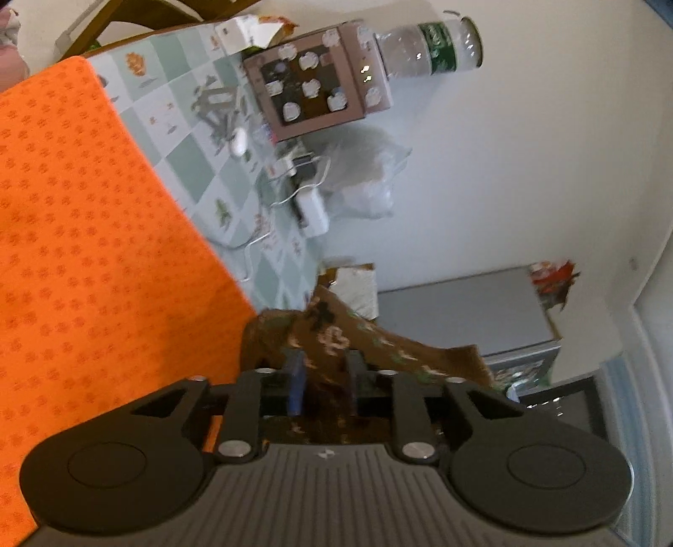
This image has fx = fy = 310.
Input: How far back from the lens is pixel (x=117, y=283) in cm?
Output: Around 29 cm
Input: For pixel (x=367, y=398) and pixel (x=154, y=211), whose distance to the camera is larger?
Output: Pixel (x=154, y=211)
Input: How far is pixel (x=199, y=106) from me, looking through this camera in cm?
Output: Around 48 cm
Input: Tell me if pixel (x=204, y=242) is nearer to the camera than 77 cm. Reply YES or NO.
Output: YES
